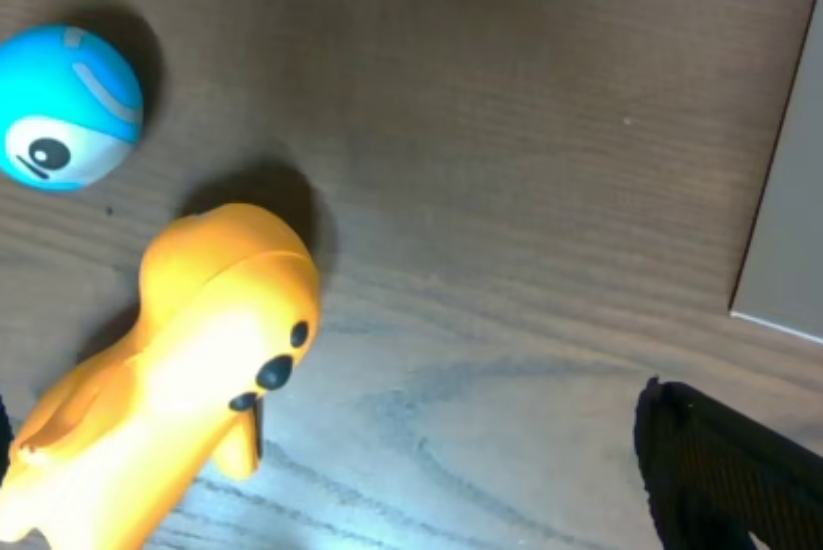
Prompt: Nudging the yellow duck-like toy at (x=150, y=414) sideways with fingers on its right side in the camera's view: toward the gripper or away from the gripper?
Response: away from the gripper

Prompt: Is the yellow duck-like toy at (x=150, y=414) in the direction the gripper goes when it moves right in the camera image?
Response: no

